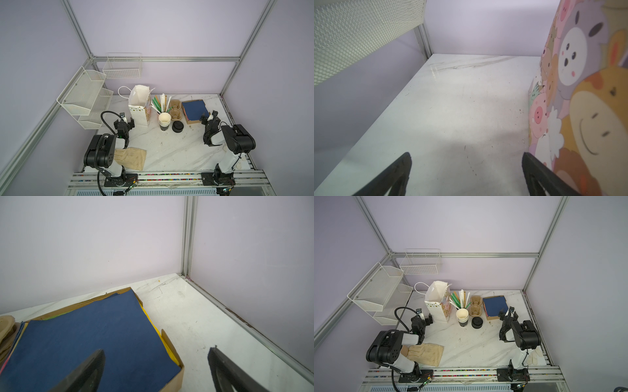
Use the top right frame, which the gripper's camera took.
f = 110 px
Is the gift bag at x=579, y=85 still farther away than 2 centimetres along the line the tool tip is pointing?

No

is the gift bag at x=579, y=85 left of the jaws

No

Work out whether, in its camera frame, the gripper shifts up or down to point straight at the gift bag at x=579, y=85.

Up

